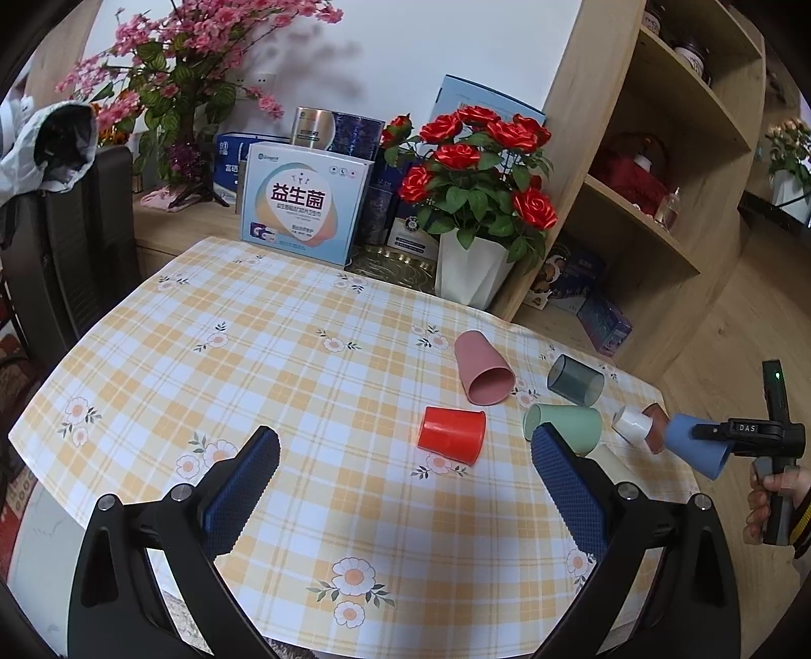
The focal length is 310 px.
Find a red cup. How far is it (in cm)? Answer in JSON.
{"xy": [451, 433], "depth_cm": 32.0}
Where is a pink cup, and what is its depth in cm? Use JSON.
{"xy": [471, 349], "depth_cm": 45.0}
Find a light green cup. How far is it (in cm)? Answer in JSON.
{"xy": [578, 424], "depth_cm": 37.4}
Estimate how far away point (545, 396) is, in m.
0.496
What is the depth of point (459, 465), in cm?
34.6
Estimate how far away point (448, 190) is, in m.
0.435
